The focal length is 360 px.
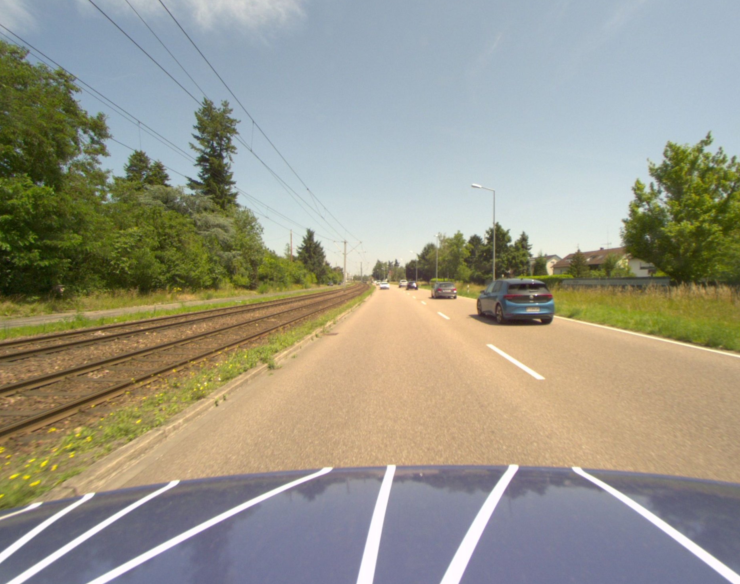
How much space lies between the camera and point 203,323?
1422cm

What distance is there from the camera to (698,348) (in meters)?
7.56

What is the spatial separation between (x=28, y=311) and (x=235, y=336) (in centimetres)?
1218

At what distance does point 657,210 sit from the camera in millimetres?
24658

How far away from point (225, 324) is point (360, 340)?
20.7 ft

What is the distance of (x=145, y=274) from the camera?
2520 centimetres

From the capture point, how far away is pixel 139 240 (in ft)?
90.5

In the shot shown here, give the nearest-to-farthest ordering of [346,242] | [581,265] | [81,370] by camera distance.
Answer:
1. [81,370]
2. [581,265]
3. [346,242]

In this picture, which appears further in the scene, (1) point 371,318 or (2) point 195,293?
(2) point 195,293

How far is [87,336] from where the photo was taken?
35.9ft

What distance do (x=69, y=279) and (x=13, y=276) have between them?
17.2 feet

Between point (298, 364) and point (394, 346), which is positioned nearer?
point (298, 364)

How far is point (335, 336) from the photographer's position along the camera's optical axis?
37.4ft

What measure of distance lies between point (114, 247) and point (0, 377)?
20.9m

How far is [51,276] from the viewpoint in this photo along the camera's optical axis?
65.4 ft

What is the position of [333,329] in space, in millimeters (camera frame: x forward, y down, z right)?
(13198, 1355, -1294)

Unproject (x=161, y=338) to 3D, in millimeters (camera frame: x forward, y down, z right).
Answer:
(10750, 1334, -5931)

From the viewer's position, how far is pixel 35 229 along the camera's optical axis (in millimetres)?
18221

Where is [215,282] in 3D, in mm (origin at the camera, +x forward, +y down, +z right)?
(36217, -929, -14958)

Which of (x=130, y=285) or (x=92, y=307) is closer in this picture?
(x=92, y=307)

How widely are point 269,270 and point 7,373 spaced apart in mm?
47399

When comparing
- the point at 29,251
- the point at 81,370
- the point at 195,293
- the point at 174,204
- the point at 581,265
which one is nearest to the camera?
the point at 81,370

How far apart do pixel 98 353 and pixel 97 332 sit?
3.69m
